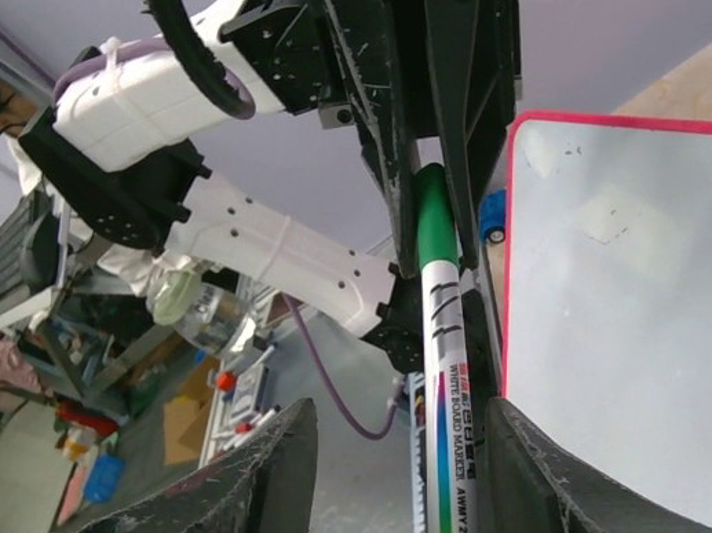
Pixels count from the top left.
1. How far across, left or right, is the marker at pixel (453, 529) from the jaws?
Just about 0.010m to the right.
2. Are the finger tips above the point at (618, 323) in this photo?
No.
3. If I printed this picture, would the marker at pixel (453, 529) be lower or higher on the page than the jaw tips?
The marker at pixel (453, 529) is lower in the picture.
